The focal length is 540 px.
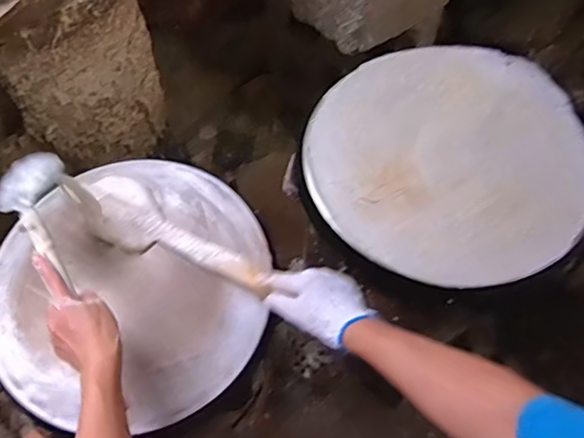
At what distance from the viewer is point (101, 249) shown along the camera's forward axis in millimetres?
742

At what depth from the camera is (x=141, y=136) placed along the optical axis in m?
1.092

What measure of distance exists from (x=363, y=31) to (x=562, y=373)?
30.57 inches

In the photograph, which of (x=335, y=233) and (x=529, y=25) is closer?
(x=335, y=233)

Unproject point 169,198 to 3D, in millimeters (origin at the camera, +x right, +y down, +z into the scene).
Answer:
(-182, -31, 780)

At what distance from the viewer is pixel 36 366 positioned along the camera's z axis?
659mm

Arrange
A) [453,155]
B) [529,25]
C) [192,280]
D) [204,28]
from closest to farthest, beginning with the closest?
1. [192,280]
2. [453,155]
3. [529,25]
4. [204,28]

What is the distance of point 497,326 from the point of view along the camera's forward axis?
46.03 inches

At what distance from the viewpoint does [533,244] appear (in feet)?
2.452

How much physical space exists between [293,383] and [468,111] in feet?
2.802

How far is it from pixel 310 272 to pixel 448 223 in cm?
23.0

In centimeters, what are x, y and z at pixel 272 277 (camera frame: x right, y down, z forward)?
(-2.6, 7.5, 68.1)

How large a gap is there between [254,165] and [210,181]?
0.929m

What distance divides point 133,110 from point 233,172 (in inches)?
28.22

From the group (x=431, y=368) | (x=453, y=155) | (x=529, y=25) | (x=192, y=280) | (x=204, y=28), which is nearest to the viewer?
(x=431, y=368)

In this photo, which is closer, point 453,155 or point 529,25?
point 453,155

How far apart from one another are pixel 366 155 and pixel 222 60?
109.4 centimetres

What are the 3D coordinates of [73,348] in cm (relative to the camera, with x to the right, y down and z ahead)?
(-22.7, 13.5, 53.2)

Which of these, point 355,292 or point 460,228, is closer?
point 355,292

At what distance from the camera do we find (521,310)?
1120 mm

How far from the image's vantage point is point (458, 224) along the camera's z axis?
0.767m

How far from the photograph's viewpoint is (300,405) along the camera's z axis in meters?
1.396

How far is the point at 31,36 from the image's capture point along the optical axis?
0.796 meters
